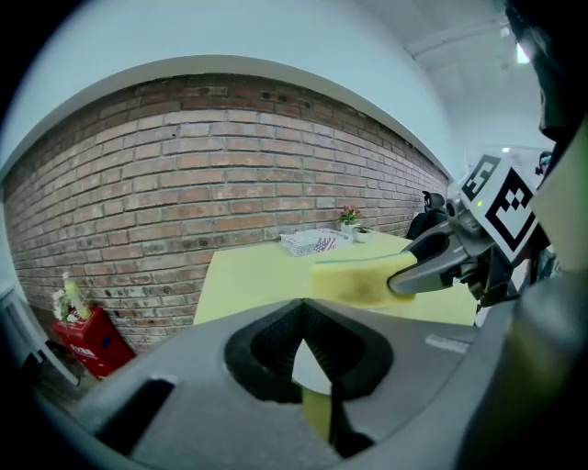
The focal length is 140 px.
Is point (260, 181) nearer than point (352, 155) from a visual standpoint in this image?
Yes

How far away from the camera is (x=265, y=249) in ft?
1.629

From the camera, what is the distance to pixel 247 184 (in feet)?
1.573

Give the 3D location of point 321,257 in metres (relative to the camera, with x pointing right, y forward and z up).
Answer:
(0.074, 0.425, -0.077)

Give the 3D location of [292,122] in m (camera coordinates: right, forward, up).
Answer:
(-0.020, 0.491, 0.465)

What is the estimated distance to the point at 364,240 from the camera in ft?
1.741

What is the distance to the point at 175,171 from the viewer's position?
361 millimetres

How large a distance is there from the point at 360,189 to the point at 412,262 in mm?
674

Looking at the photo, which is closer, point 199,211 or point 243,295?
point 243,295

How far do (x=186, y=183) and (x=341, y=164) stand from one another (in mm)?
669

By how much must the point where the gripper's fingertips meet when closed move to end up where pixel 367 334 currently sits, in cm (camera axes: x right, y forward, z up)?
(2.4, -5.9, 0.7)

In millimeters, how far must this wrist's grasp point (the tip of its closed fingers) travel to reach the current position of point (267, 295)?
177

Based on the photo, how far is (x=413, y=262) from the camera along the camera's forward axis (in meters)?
0.145

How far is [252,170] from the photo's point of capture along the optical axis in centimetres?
47.5

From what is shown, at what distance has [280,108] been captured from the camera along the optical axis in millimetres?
456

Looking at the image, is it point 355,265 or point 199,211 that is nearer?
point 355,265

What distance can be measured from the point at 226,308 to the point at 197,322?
0.182 ft

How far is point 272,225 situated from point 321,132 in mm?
482

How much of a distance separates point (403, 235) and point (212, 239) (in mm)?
1399

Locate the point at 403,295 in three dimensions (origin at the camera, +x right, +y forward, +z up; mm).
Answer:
(141, 148, -83)

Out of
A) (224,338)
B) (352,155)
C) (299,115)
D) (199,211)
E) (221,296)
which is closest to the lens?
(224,338)

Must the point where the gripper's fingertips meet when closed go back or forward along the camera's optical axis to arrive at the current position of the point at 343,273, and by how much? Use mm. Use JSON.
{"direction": "forward", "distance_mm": 69}

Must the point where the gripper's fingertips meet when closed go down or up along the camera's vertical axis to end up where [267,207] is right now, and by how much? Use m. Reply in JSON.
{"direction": "up", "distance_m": 0.155}

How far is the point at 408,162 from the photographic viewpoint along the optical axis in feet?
3.002

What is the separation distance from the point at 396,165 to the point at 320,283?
1115 millimetres

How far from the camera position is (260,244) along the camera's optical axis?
1.786 feet

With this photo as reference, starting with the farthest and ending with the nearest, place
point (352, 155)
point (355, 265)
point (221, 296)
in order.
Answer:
point (352, 155) > point (221, 296) > point (355, 265)
